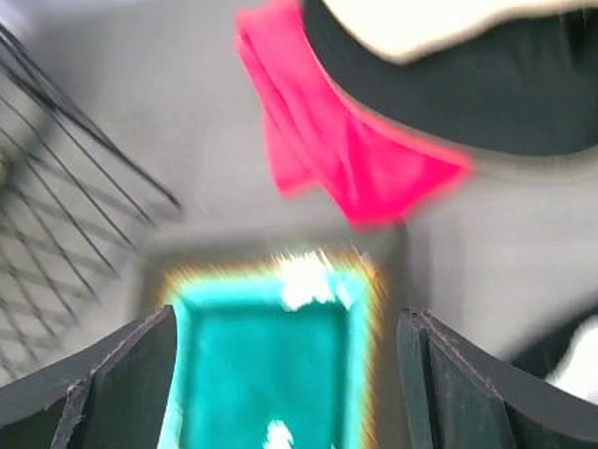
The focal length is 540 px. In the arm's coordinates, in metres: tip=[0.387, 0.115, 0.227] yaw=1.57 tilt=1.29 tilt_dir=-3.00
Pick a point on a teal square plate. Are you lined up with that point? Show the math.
Teal square plate: at (281, 435)
Going straight down, the gripper lands at: (448, 410)
Error right in the image ≈ -0.099 m
Error up in the image ≈ -0.012 m
Image right, in the arm's axes = (cos(yaw), sin(yaw)) = (cos(1.57), sin(1.57)) = (0.001, 1.000)
Image up, in the arm's axes = (-sin(yaw), cos(yaw)) = (-1.000, 0.001)
Move = error right × image right + error up × image up = -0.099 × (0.001, 1.000) + (-0.012) × (-1.000, 0.001) = (0.012, -0.099) m
New position = tip + move = (0.387, 0.115) + (0.012, -0.099) = (0.399, 0.016) m
Distance to move = √(0.012² + (-0.099)²) = 0.100 m
Lined up (within 0.02 m)? 0.100 ≥ 0.02, so no
